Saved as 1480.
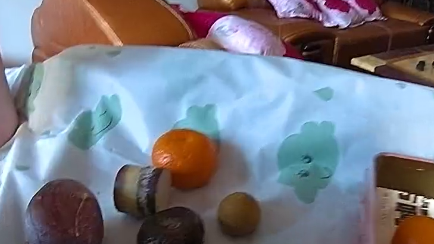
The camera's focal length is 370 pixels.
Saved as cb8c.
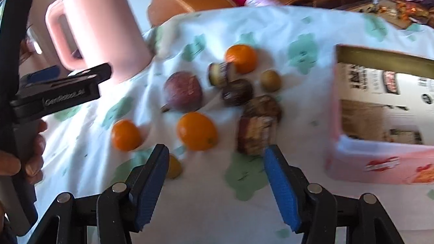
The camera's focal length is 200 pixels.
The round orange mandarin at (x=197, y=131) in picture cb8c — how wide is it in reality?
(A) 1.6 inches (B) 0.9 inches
A
